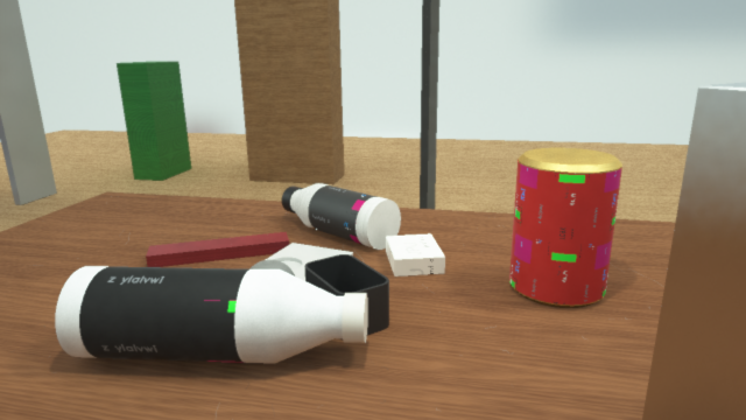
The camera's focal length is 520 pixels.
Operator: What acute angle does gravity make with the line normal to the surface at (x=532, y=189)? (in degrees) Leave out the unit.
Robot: 90
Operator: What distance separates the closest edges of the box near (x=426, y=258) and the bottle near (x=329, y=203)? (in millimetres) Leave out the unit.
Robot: 8
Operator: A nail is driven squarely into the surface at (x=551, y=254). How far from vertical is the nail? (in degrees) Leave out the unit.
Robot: 90
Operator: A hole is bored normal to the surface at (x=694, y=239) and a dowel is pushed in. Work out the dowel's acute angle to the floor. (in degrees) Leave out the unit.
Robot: 0
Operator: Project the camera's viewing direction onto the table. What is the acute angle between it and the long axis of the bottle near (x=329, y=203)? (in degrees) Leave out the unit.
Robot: 47
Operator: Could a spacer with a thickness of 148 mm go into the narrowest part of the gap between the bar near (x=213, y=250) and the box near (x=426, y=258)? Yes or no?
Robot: No.
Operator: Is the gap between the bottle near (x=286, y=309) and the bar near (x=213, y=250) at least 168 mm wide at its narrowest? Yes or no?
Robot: No.
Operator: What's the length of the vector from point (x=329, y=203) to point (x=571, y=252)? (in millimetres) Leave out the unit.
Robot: 242
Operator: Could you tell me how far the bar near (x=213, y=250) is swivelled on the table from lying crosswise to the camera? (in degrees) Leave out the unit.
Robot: 16
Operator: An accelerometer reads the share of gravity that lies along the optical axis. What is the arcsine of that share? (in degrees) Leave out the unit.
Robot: 17
